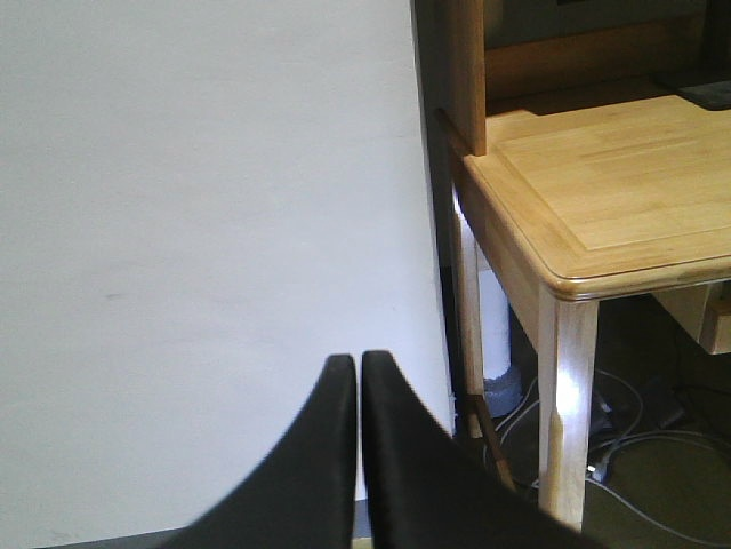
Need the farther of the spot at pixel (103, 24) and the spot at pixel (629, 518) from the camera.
The spot at pixel (629, 518), by depth.
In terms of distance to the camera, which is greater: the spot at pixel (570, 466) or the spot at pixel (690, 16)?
Looks like the spot at pixel (690, 16).
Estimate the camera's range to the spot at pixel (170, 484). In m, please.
Its depth is about 1.011 meters.
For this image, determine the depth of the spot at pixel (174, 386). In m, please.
0.895 meters.
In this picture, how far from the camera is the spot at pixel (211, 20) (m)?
Roughly 0.637 meters.
